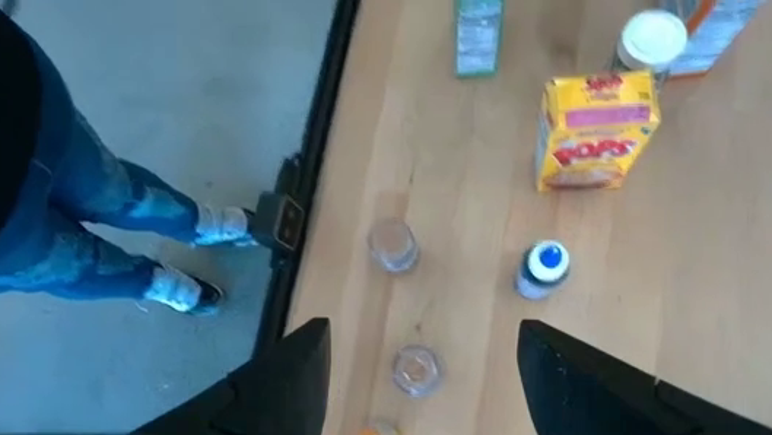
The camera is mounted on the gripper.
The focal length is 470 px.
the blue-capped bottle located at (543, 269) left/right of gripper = right
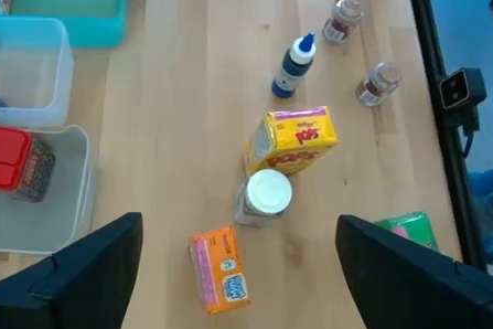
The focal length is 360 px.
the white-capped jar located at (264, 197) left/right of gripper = right
